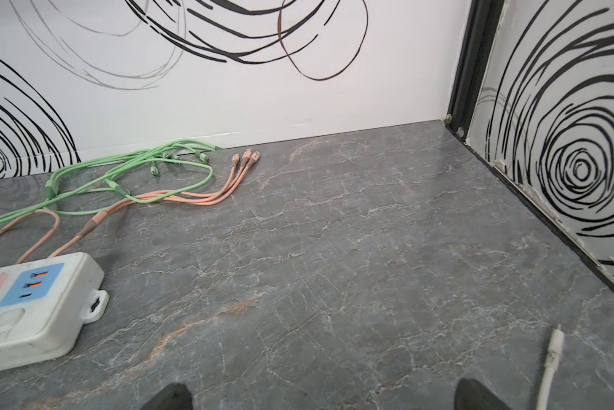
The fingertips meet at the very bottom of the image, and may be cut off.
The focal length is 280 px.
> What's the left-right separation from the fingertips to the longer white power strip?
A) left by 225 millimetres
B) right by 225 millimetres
A)
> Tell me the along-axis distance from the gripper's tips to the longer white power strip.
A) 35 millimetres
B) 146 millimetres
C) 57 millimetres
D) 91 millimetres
D)
